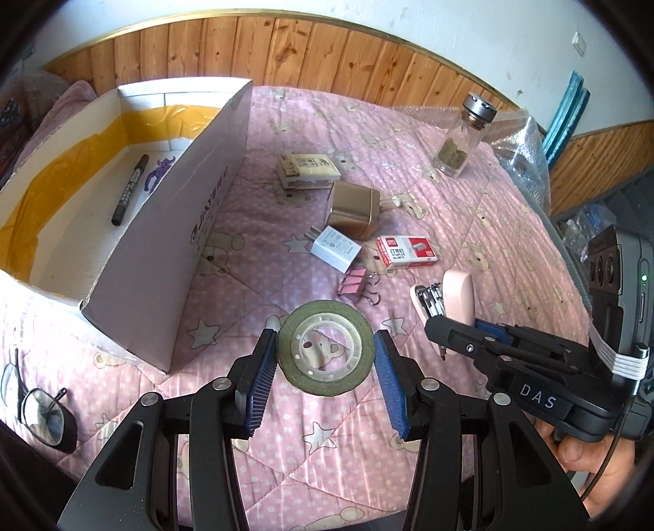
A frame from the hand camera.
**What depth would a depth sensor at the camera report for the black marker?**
237 millimeters

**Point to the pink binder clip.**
(356, 283)

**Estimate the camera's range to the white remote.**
I can't tell, because I don't see any white remote.

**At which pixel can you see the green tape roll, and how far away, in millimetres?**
(324, 354), 206 millimeters

